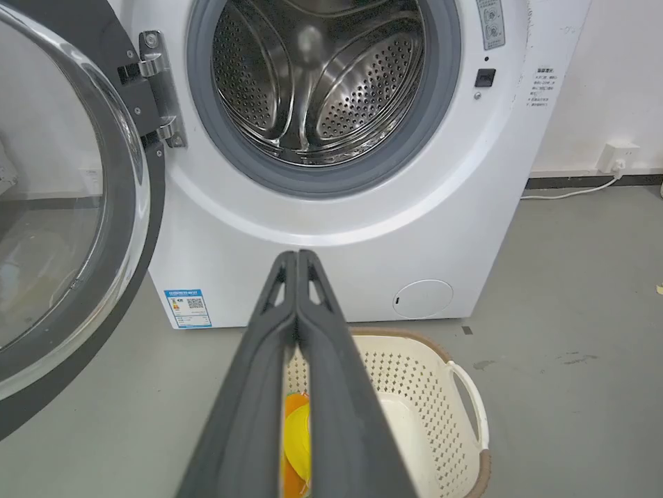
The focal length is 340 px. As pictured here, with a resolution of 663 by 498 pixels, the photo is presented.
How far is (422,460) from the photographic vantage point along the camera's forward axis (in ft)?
1.69

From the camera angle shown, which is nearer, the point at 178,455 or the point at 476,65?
the point at 476,65

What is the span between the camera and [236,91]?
73.8 cm

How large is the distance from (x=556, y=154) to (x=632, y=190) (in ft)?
1.08

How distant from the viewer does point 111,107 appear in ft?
0.80

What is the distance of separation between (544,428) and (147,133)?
735mm

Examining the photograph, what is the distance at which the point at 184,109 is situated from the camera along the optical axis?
16.54 inches

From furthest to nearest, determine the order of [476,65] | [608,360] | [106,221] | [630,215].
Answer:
[630,215], [608,360], [476,65], [106,221]

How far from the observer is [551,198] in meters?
1.12

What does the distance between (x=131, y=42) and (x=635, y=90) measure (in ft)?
4.24

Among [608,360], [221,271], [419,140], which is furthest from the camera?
[608,360]

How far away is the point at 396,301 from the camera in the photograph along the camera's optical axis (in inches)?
26.01

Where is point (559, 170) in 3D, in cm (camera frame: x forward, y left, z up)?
(113.1, -73.6, 25.4)

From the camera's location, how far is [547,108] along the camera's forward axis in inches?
17.51

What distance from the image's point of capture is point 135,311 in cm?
73.3

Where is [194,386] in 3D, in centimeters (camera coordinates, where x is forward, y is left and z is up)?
(60.3, 25.4, -25.4)

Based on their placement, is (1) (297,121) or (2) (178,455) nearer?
(2) (178,455)

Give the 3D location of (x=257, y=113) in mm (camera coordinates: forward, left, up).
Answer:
(771, 178, 317)

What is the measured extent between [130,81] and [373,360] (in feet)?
1.68

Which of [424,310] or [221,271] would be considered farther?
[424,310]

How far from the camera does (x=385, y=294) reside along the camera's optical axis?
64.4 centimetres

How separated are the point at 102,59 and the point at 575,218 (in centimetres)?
120.4

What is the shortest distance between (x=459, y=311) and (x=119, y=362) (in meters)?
0.68
